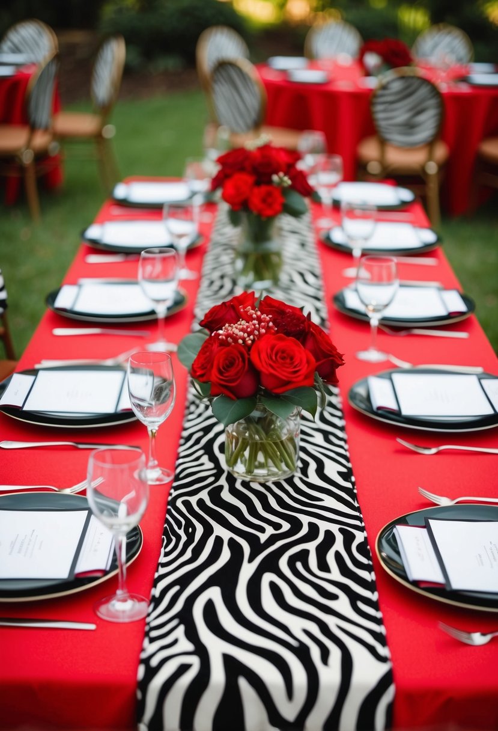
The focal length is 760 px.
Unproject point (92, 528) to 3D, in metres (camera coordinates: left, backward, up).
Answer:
(0.22, -1.09, -0.23)

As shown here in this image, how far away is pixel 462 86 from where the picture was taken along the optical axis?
197 inches

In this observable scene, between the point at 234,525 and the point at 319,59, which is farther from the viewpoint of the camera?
the point at 319,59

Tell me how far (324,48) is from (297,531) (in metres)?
6.73

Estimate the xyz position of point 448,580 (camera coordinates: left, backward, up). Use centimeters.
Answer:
(-26, -98, -28)

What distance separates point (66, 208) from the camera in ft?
17.8

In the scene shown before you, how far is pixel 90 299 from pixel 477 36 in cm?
969

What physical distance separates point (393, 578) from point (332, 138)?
167 inches

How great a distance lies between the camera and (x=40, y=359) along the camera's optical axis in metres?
1.65

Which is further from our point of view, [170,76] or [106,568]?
[170,76]

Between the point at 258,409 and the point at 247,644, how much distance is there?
37 cm

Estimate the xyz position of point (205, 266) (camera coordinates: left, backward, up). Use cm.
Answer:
(13, -222, 29)

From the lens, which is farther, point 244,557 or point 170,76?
point 170,76

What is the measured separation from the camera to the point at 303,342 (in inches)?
45.6

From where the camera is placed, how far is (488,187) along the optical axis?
5.28 metres

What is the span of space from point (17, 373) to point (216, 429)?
450 millimetres

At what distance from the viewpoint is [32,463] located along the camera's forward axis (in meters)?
1.30

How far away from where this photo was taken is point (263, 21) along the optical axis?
13039mm

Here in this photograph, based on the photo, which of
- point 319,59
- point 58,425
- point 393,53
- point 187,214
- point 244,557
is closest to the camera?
point 244,557

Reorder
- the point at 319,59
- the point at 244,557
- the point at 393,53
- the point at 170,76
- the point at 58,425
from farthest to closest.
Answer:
the point at 170,76 > the point at 319,59 > the point at 393,53 > the point at 58,425 > the point at 244,557

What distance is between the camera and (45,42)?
20.0 feet

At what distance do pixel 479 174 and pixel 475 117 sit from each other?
1.36 ft

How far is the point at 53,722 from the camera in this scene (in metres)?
0.90
